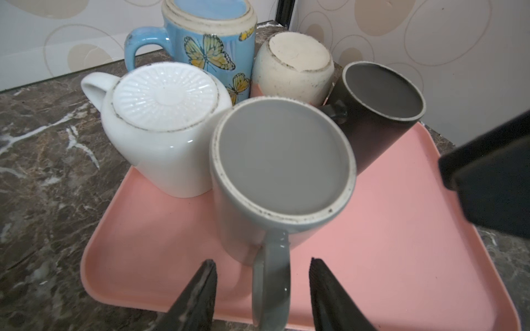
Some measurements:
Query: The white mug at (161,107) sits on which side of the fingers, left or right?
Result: Left, judging by the image.
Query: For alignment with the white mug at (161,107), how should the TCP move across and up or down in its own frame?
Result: Move the gripper 7.0 centimetres to the left and 6.4 centimetres up.
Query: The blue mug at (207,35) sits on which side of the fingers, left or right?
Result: Left, judging by the image.
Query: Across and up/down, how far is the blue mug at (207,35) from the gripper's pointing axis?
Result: To center the blue mug at (207,35) on the tool axis, the gripper moves 4.3 centimetres to the left and 10.9 centimetres up.
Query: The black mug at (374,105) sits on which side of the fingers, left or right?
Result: Right, judging by the image.
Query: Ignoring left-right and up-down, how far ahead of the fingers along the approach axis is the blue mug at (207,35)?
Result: 11.7 centimetres.
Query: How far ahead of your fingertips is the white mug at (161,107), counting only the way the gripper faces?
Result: The white mug at (161,107): 7.2 centimetres.
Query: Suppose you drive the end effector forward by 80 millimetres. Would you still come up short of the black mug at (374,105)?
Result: yep
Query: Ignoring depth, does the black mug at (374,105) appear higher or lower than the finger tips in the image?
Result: In the image, the black mug at (374,105) appears higher than the finger tips.
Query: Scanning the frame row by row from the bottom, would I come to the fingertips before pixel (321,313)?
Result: Nope.
